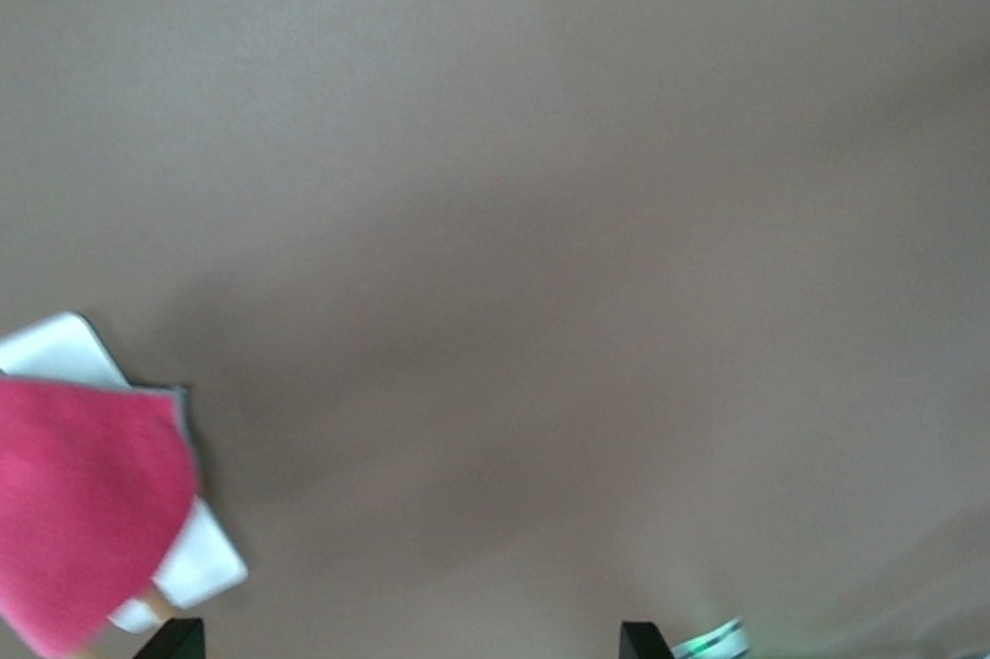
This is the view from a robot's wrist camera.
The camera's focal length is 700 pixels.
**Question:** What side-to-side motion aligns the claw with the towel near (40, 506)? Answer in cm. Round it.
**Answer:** 24 centimeters left

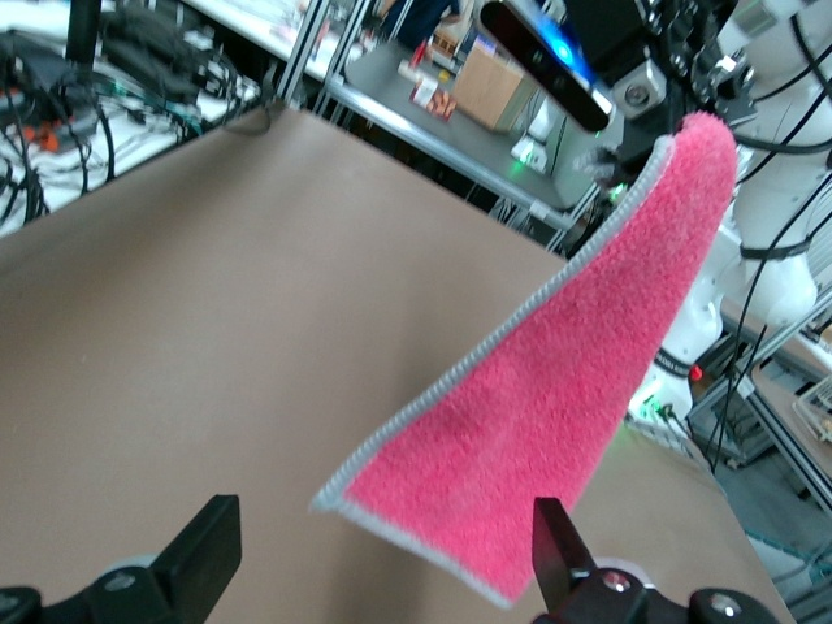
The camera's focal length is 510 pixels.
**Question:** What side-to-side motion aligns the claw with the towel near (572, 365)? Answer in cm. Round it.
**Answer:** 6 centimeters right

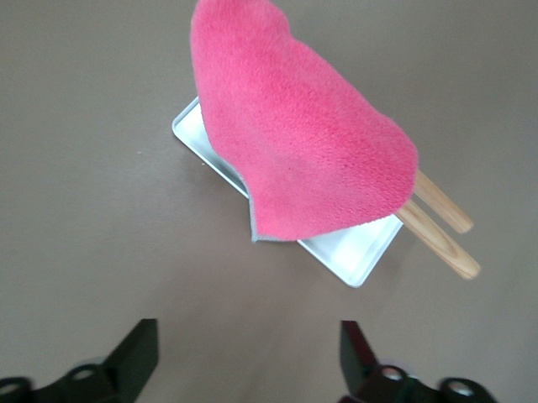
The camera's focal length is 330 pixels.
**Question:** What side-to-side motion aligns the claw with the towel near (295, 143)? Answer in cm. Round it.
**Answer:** 2 centimeters right

